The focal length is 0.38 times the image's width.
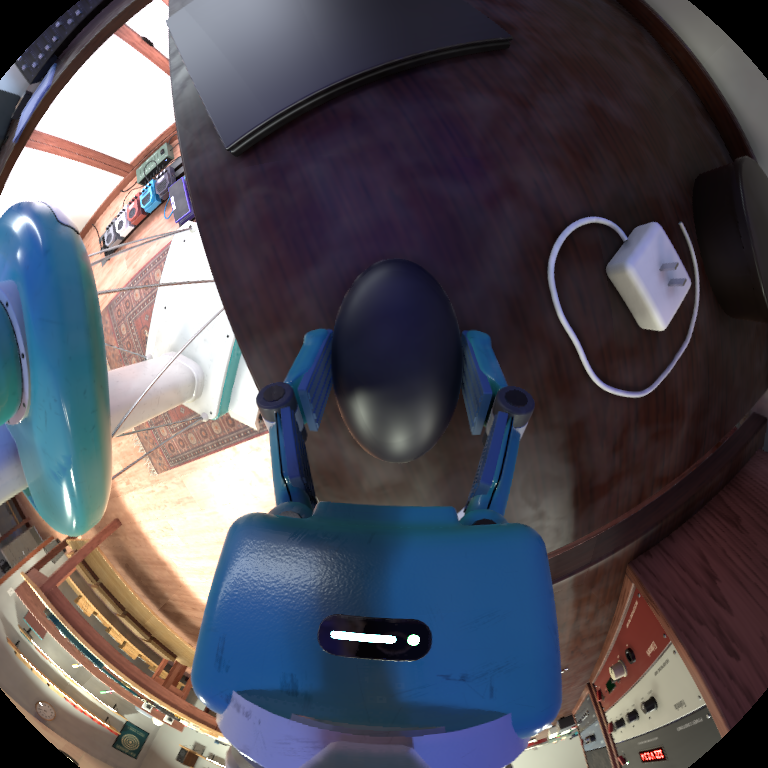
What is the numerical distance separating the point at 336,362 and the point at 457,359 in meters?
0.05

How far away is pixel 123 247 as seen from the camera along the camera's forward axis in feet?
2.81

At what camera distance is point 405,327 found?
11.7 cm

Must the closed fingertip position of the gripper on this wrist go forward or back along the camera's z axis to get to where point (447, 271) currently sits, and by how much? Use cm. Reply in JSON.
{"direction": "forward", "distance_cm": 1.9}

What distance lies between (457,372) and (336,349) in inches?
2.13

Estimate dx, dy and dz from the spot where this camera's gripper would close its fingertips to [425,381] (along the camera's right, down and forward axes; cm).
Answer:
(1.1, 0.9, -1.4)

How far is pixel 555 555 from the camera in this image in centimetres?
26.3

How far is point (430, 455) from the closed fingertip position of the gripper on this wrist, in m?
0.07

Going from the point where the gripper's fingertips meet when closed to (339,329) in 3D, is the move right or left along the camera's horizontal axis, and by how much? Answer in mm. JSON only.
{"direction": "left", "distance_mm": 25}

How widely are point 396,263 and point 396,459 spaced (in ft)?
0.30

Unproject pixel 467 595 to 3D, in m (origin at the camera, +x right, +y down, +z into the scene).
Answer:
(0.015, 0.037, 0.041)

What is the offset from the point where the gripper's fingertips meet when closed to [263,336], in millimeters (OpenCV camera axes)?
(-80, -20, 35)

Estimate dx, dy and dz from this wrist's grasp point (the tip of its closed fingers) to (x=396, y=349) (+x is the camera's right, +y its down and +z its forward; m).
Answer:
(-0.001, -0.004, -0.018)

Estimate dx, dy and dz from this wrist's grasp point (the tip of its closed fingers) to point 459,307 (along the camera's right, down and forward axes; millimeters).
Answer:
(37, -34, 24)

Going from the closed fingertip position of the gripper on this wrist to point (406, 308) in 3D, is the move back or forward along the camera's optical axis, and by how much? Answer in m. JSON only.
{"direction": "back", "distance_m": 0.019}

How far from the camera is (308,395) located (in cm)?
10.8

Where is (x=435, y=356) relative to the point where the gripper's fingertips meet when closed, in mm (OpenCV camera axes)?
(15, -2, -16)

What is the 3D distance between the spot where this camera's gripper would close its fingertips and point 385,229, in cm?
8.0

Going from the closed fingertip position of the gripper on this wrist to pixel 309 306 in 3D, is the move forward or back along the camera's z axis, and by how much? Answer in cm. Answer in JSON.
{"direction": "forward", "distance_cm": 2.9}

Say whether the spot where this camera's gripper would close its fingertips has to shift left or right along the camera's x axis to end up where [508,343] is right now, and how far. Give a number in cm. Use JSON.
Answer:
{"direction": "right", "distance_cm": 6.7}
